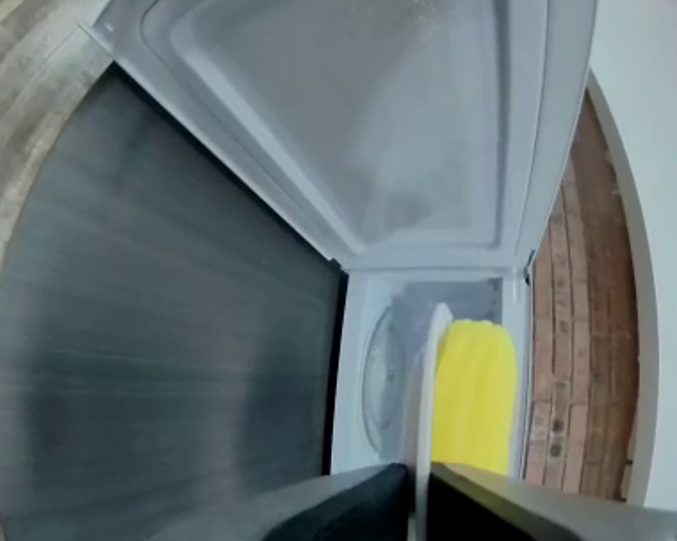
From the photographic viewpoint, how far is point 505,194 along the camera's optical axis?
18.5 centimetres

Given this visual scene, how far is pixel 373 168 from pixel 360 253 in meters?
0.135

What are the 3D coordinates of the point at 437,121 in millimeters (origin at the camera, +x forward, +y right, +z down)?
(157, 55, -95)

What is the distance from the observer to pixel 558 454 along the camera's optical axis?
1.452 ft

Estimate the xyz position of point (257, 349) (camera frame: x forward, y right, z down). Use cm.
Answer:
(25.2, -7.9, 7.1)

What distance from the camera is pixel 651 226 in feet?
1.430

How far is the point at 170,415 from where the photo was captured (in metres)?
0.171

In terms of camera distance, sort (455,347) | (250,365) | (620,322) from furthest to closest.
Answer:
(620,322)
(250,365)
(455,347)

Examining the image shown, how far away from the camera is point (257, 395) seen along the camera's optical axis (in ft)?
0.797

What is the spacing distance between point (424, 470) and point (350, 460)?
0.268 metres

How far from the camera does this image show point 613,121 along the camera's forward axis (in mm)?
596

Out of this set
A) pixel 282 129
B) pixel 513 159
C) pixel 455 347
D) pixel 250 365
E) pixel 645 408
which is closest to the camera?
pixel 455 347

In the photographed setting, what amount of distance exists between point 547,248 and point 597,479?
2.376ft

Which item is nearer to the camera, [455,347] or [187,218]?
[455,347]

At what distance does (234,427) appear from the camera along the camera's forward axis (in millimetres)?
214

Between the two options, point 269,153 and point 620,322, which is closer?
point 269,153

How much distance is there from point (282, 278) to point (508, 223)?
0.225 meters

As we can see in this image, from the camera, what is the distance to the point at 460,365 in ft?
0.395

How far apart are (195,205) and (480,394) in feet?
0.768

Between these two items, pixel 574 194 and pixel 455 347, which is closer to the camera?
pixel 455 347

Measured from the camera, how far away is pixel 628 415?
37.7 cm

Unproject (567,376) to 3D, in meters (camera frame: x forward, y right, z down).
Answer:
(0.515, 0.615, 0.266)

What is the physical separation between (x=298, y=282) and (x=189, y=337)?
0.450 feet
